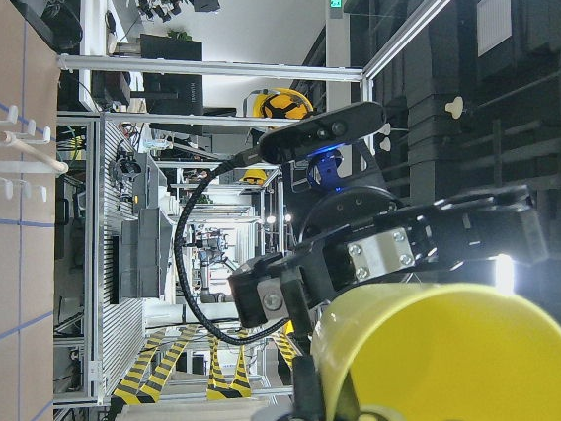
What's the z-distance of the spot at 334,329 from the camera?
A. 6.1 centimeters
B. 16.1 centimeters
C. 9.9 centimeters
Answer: B.
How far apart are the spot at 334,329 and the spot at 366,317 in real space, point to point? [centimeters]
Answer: 2.2 centimeters.
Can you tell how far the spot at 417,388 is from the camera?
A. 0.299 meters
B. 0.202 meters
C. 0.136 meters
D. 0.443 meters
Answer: B.
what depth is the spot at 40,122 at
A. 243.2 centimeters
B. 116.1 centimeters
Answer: B.
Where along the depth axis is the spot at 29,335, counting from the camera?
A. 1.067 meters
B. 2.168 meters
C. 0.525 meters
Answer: A.
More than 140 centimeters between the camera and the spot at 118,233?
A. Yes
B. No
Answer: A.
